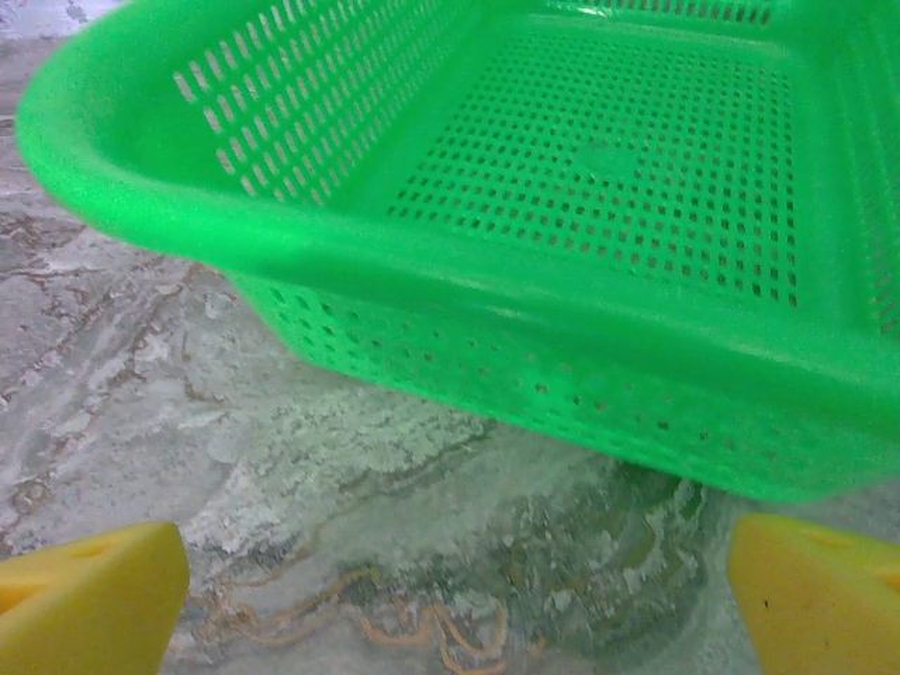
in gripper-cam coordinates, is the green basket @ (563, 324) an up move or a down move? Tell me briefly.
The answer is up.
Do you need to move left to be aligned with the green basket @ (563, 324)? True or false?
False.
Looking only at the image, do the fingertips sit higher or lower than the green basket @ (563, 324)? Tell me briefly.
The fingertips are lower in the image.
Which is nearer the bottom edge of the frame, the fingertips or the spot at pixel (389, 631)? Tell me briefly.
The spot at pixel (389, 631) is closer to the bottom edge than the fingertips.
